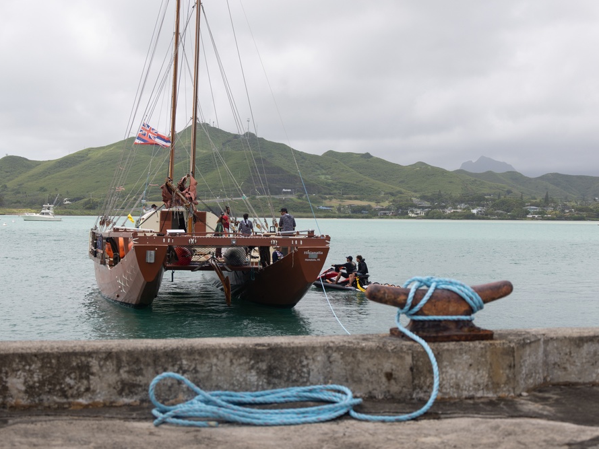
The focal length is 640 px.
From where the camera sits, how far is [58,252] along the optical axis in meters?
57.6

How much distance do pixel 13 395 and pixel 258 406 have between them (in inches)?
66.3

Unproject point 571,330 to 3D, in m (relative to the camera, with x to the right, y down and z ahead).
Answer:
(2.27, 0.88, 5.40)

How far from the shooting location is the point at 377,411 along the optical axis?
14.8 feet

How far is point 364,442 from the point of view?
3.90m

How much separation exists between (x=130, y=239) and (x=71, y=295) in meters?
10.4

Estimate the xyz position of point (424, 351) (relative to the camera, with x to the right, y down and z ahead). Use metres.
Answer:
(0.91, 0.93, 4.72)

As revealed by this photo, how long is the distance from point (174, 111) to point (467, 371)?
1982 centimetres

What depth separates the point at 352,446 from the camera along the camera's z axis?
3.83 meters

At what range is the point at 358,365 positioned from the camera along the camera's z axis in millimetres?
4757

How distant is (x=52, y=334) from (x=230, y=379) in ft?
47.3

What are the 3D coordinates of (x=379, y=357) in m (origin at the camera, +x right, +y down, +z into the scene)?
(0.58, 0.97, 4.73)

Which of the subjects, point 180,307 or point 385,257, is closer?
point 180,307

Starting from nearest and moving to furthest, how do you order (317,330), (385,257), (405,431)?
(405,431)
(317,330)
(385,257)

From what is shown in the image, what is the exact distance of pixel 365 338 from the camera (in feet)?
16.4

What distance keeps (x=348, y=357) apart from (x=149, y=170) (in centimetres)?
2243

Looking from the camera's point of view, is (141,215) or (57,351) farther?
(141,215)

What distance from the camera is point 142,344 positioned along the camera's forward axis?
4.60m

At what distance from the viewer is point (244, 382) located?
4674 millimetres

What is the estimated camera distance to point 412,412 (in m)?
4.49

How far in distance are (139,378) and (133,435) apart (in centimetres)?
63

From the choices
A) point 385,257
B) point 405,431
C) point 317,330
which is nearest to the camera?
point 405,431

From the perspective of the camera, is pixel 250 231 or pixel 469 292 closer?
pixel 469 292
